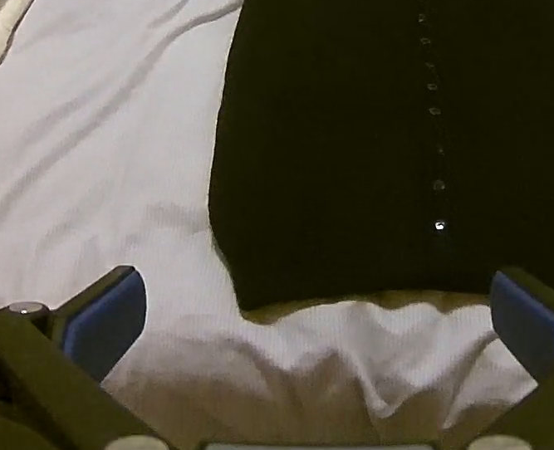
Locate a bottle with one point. I can't tell, because I don't see any bottle.
